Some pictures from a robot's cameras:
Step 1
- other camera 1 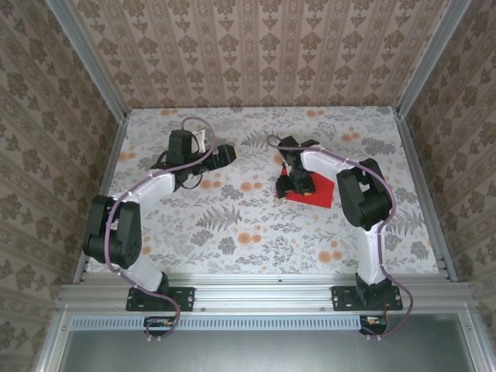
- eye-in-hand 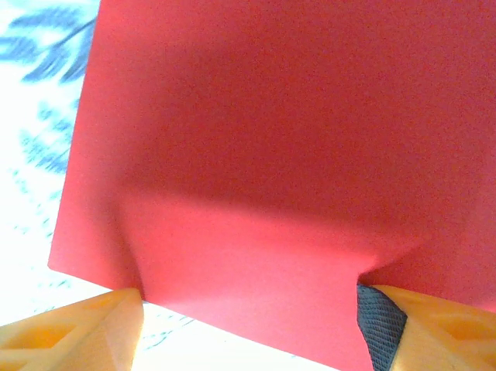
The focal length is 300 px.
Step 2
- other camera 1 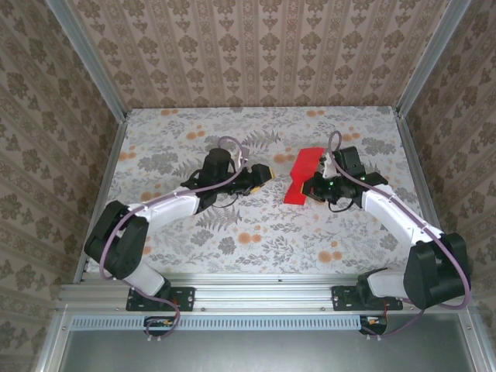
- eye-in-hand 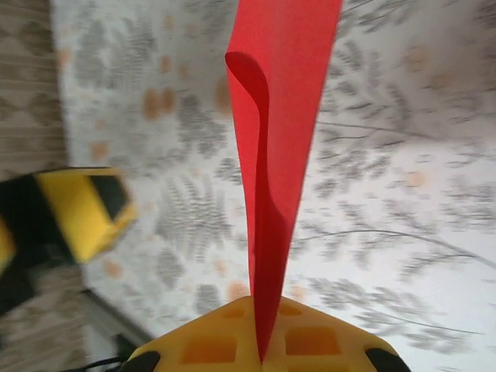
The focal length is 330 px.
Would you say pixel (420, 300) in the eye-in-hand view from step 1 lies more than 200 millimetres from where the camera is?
Nope.

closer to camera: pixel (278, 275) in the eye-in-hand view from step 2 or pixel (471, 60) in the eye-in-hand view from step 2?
Pixel (278, 275) in the eye-in-hand view from step 2.

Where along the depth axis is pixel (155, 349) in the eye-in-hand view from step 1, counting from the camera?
107 millimetres.

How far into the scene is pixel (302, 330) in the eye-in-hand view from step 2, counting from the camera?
70 millimetres.

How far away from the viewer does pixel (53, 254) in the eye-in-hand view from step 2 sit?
200 millimetres.

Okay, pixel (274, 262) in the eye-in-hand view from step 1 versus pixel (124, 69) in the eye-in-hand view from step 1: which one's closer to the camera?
Pixel (124, 69) in the eye-in-hand view from step 1.

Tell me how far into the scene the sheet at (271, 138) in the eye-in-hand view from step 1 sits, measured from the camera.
73 millimetres.

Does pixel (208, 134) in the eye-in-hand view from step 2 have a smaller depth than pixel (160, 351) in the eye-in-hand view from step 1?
Nope.

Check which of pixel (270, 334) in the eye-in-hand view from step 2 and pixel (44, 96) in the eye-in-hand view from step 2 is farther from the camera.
Pixel (44, 96) in the eye-in-hand view from step 2.

